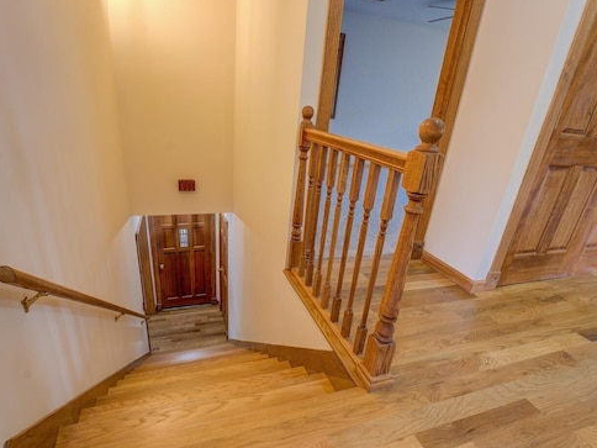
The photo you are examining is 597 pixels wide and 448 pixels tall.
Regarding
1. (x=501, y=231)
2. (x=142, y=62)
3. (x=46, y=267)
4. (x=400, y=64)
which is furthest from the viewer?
(x=400, y=64)

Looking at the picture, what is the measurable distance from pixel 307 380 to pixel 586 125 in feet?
7.12

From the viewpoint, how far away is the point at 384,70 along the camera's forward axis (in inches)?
207

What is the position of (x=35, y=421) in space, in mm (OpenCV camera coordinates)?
(-967, 723, 1141)

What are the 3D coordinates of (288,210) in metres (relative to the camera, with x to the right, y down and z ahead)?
(-0.07, -0.08, 2.14)

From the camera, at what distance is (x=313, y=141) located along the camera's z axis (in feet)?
5.85

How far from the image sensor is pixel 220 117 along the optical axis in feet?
11.3

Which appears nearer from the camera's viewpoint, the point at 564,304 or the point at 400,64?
the point at 564,304

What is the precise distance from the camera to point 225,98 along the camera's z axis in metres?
3.38

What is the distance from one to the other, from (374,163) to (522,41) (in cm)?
129

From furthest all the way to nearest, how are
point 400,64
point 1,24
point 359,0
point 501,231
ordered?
point 400,64 → point 359,0 → point 501,231 → point 1,24

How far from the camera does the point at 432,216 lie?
250 cm

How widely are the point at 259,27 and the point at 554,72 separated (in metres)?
1.85

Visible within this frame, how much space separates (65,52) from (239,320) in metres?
3.22

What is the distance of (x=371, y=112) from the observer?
5.47 meters

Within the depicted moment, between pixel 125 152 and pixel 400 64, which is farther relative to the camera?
pixel 400 64

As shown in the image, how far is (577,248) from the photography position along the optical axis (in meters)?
2.49

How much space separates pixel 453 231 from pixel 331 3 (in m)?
1.58

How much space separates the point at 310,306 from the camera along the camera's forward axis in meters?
1.91

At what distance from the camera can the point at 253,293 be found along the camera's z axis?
10.7 ft

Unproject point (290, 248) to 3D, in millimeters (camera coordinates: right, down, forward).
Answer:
(-59, 167, 2209)

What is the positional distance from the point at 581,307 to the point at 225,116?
3.28 meters

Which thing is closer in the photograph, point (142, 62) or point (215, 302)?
point (142, 62)
